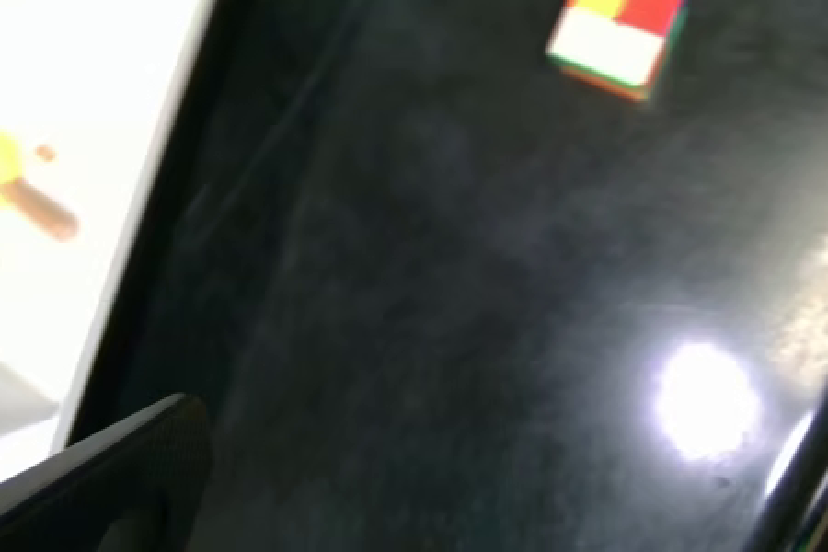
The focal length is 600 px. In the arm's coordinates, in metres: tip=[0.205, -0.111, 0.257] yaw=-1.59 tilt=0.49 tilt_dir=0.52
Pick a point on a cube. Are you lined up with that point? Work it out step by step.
Cube: pixel (621, 19)
Spot straight below the gripper: (619, 248)
Gap right in the picture: about 0.000 m
Gap up in the picture: about 0.117 m
Picture right, in the arm's axes = (cos(yaw), sin(yaw)) = (cos(-1.59), sin(-1.59)) = (-0.019, -1.000)
Picture up, in the arm's axes = (-sin(yaw), cos(yaw)) = (1.000, -0.019)
Move = gap right * picture right + gap up * picture up = 0.000 * (-0.019, -1.000) + 0.117 * (1.000, -0.019) = (0.117, -0.002) m
Goal = tip + move = (0.205, -0.111) + (0.117, -0.002) = (0.322, -0.113) m
Length of the move = sqrt(0.117^2 + (-0.002)^2) = 0.117 m
Lined up (within 0.02 m)? 0.117 >= 0.02, so no
